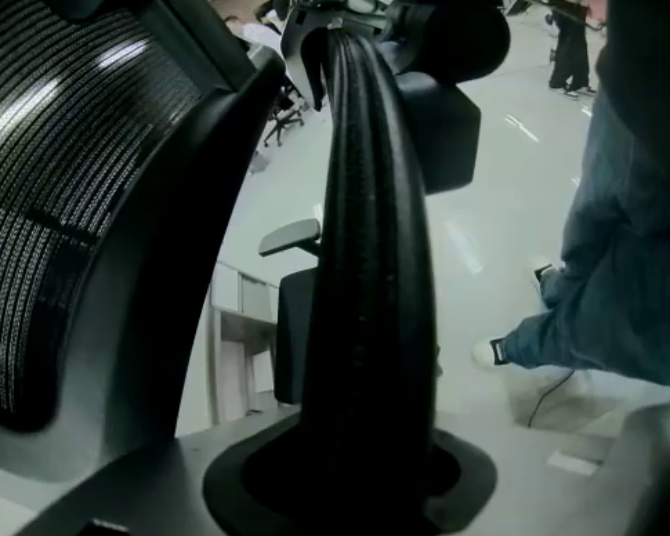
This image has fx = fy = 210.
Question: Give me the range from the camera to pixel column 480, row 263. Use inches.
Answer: Around 34.9 in

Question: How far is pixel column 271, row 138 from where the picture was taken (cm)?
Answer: Around 281.2 cm

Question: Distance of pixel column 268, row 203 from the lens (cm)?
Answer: Around 202.7 cm

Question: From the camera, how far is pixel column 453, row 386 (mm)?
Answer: Around 738 mm

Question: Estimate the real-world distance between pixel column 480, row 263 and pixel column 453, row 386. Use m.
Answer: Around 0.587 m

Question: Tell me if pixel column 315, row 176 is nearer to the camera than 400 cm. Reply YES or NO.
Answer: YES

